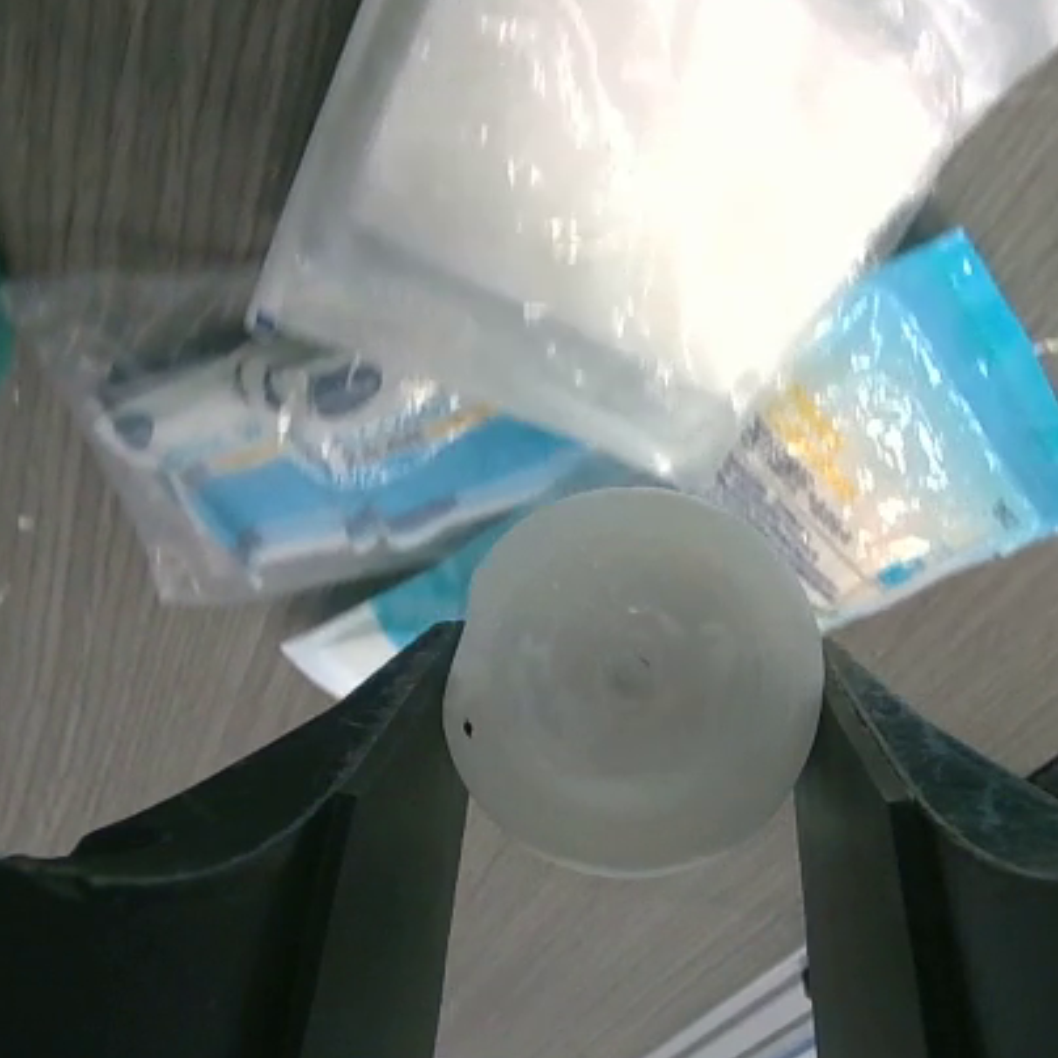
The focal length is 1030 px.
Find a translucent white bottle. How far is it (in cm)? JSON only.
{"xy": [629, 716], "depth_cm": 12.5}
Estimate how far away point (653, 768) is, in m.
0.123
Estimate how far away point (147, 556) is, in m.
0.219
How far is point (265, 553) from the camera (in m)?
0.219
